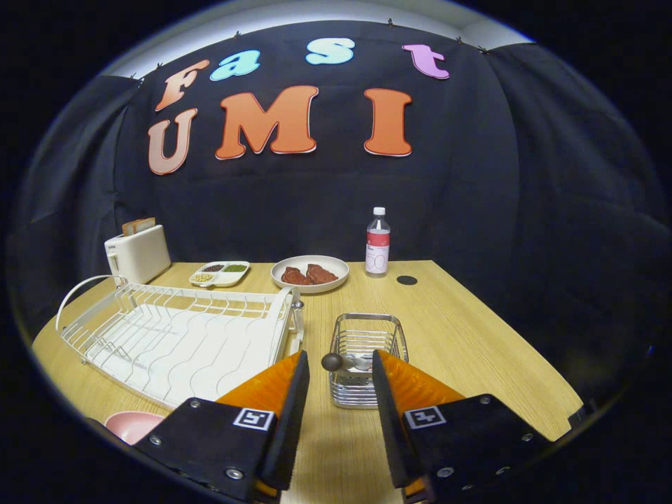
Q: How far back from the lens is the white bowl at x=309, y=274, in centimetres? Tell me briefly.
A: It's 53.5 cm away.
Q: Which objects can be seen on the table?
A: Toaster with bread, dish rack, divided dish, plate of brown-red food, bottle, wire basket, black disc, pink bowl
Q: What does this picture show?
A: A fisheye view of a two-fingered gripper facing a table of kitchen items, with a black curtain and colourful letters behind.
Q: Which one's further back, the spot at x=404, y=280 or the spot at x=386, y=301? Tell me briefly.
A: The spot at x=404, y=280.
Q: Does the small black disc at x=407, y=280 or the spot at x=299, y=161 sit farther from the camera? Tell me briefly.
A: The spot at x=299, y=161 is further.
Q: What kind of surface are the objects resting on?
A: A light wooden table
